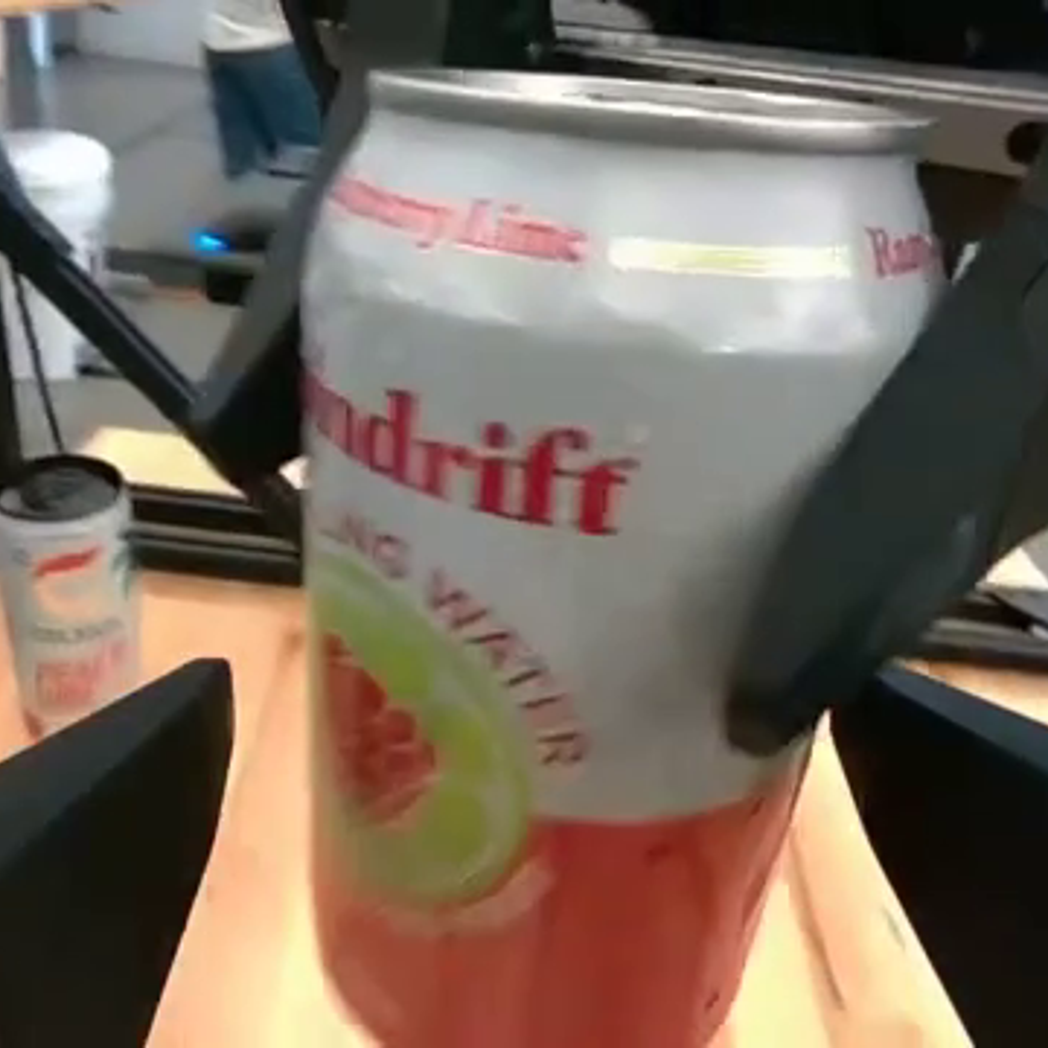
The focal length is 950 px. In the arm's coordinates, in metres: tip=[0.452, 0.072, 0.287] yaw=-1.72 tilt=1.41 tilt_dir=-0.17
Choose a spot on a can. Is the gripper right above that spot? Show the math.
Can: pixel (522, 583)
Spot straight below the gripper: below the image
Error right in the image: about -0.008 m
Error up in the image: about -0.016 m (measured in the arm's xy plane; from this camera angle, the point appears above the landing spot)
Image right, in the arm's axes = (cos(yaw), sin(yaw)) = (cos(-1.72), sin(-1.72)) = (-0.149, -0.989)
Image up, in the arm's axes = (-sin(yaw), cos(yaw)) = (0.989, -0.149)
Move = error right * image right + error up * image up = -0.008 * (-0.149, -0.989) + (-0.016) * (0.989, -0.149) = (-0.015, 0.010) m
Goal = tip + move = (0.452, 0.072) + (-0.015, 0.010) = (0.437, 0.082) m
Length of the move = sqrt((-0.015)^2 + 0.010^2) = 0.018 m
Lined up (within 0.02 m)? 0.018 < 0.02, so yes
